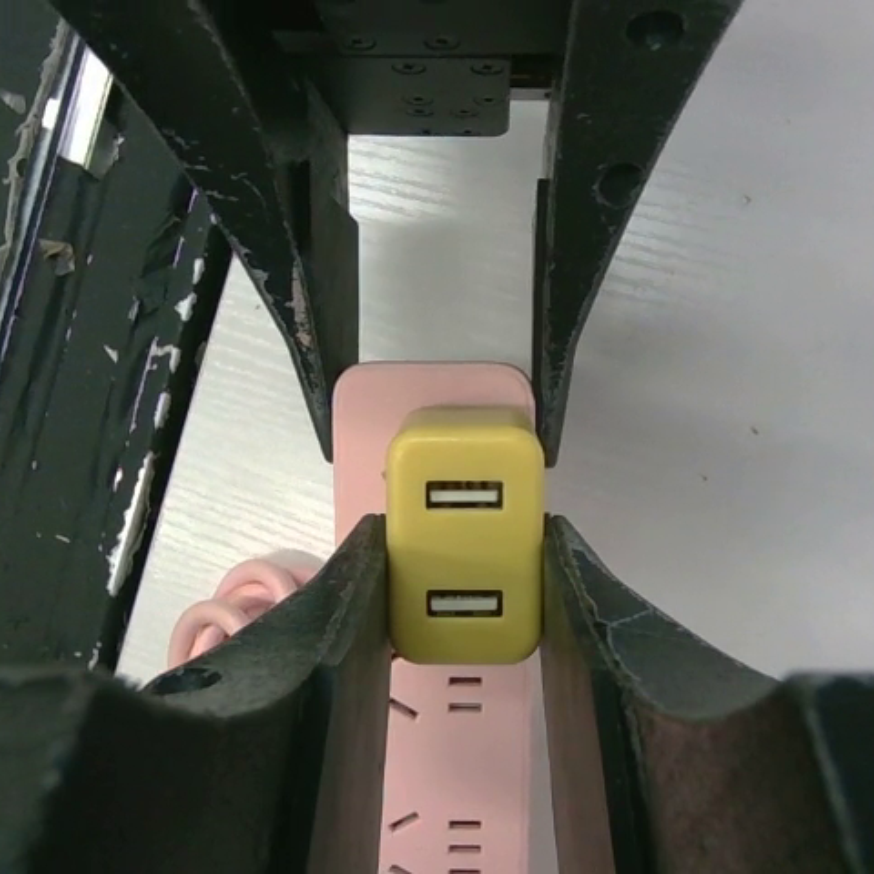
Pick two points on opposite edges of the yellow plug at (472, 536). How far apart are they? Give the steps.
Real size: about 2.5 cm
Opposite edges: (386, 536), (541, 536)
Apparent size = 541 - 386 = 155 px
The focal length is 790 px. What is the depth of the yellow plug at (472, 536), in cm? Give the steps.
Depth = focal length * real size / apparent size = 790 * 2.5 / 155 = 12.7 cm
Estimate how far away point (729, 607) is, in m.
0.23
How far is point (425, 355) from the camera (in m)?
0.24
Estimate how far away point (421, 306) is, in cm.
24.6
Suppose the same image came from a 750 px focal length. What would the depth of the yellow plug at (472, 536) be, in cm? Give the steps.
Depth = focal length * real size / apparent size = 750 * 2.5 / 155 = 12.1 cm
